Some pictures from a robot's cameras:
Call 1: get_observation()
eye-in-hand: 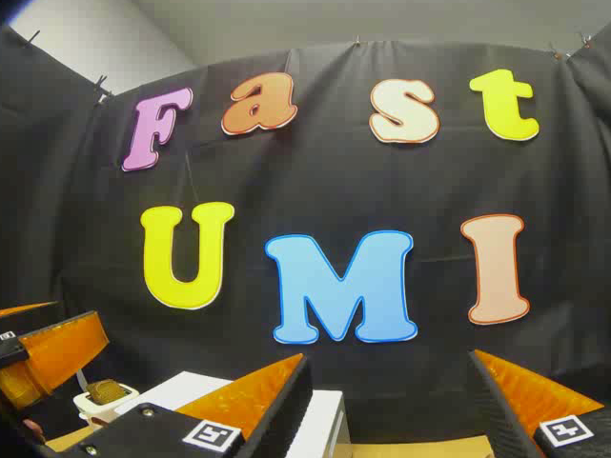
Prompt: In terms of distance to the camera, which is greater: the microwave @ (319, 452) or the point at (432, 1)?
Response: the point at (432, 1)

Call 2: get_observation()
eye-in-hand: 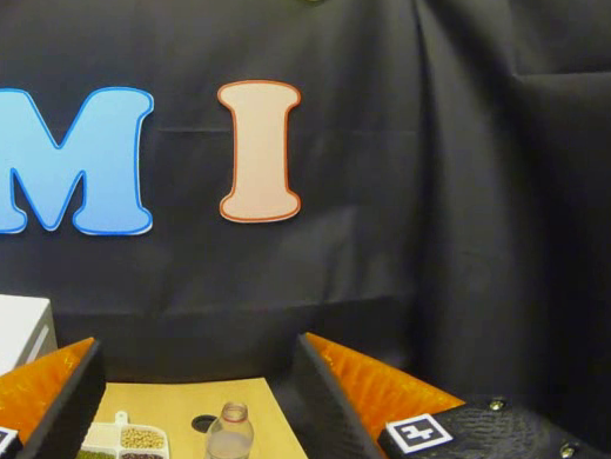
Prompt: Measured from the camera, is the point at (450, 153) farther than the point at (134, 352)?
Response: yes

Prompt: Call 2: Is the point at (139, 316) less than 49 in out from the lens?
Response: yes

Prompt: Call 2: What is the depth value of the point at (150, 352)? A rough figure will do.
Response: 26 in

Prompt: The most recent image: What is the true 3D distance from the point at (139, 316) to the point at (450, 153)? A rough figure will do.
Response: 30 in

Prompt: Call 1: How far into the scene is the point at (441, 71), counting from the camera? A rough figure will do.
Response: 30 in

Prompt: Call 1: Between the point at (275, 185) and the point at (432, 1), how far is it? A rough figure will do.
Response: 72 in

